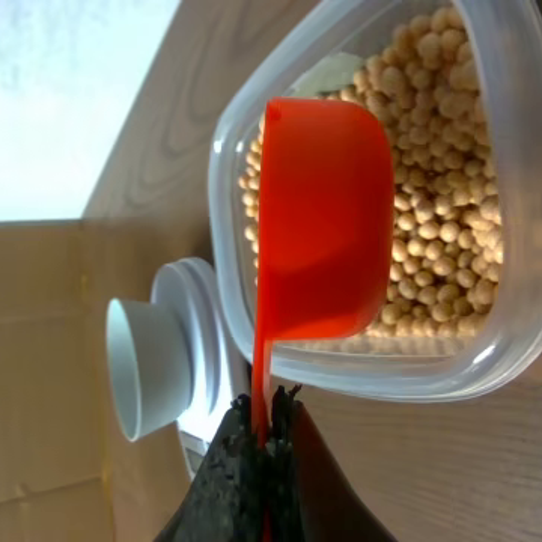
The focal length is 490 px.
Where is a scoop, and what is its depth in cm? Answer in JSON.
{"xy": [325, 217], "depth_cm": 9.8}
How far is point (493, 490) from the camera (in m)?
0.193
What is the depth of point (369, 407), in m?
0.258
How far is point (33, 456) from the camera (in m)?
1.073
